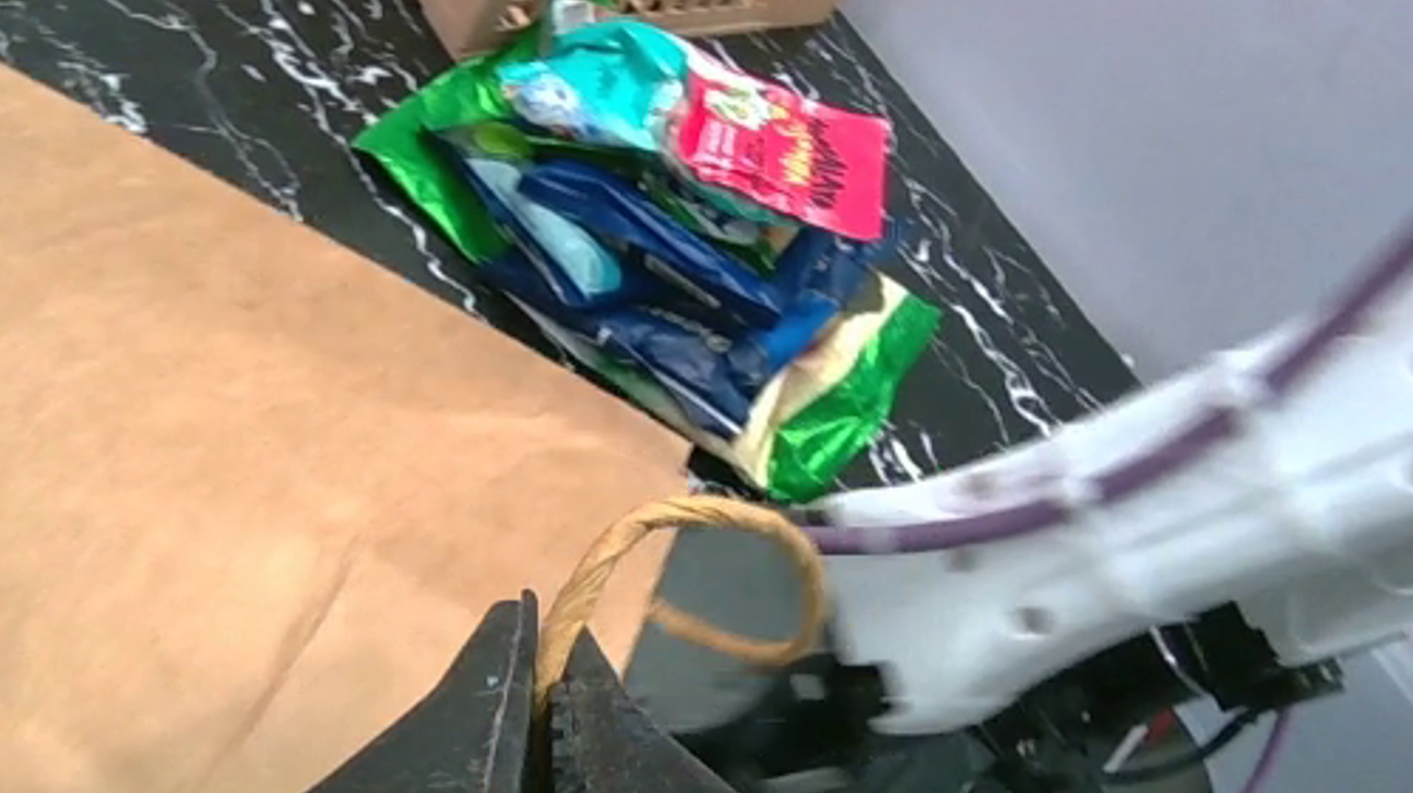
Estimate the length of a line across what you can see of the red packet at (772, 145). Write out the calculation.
Actual span ≈ 10.0 cm
Edges: (684, 115), (882, 184)
Span in pixels = √((882 - 684)² + (184 - 115)²) = 210 px
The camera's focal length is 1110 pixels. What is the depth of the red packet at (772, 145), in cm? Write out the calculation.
Distance = focal length × actual span / span in pixels = 1110 × 10.0 / 210 = 52.9 cm
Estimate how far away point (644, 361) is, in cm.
49.8
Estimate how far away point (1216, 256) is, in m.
0.717
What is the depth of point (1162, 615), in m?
0.251
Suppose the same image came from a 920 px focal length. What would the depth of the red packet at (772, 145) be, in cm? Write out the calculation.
Distance = focal length × actual span / span in pixels = 920 × 10.0 / 210 = 43.8 cm
